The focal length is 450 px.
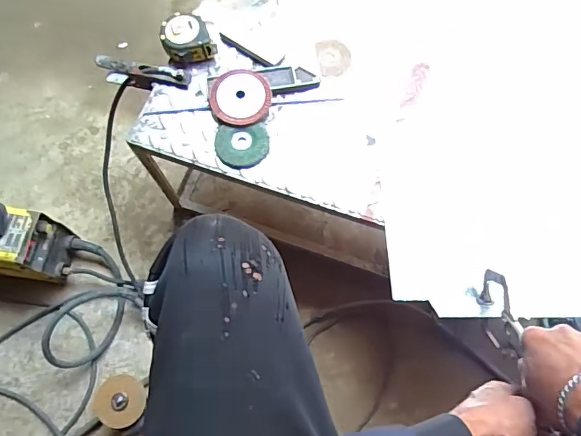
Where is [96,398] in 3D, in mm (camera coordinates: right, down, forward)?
(-366, 340, 848)

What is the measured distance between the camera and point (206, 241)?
35.5cm

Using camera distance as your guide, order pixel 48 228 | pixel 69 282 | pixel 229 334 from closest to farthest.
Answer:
pixel 229 334, pixel 48 228, pixel 69 282

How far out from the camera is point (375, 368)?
84.7 centimetres

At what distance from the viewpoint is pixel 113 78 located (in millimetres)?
805

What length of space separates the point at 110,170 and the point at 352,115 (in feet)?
1.920

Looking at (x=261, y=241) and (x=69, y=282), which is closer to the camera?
(x=261, y=241)

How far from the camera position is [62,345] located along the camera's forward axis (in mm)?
894

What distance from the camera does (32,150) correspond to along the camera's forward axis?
1051mm

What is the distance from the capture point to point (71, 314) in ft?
2.942

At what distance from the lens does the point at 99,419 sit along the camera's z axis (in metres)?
0.807

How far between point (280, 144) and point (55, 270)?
52.6cm

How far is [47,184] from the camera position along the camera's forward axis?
39.98 inches

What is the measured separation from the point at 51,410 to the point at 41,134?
613 mm

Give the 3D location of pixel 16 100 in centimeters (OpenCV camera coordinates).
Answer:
(-65.6, -28.0, 108.6)

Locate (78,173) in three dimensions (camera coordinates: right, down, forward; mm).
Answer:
(-487, -101, 1039)

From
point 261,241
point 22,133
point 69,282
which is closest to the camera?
point 261,241

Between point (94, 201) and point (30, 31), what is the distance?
0.506 meters

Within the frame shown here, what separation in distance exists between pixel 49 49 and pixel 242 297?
1.092 meters

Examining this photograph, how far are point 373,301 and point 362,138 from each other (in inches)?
15.07

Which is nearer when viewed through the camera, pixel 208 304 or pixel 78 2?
pixel 208 304

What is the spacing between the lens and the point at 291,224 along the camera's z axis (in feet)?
3.299

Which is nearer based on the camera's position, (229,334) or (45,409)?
(229,334)
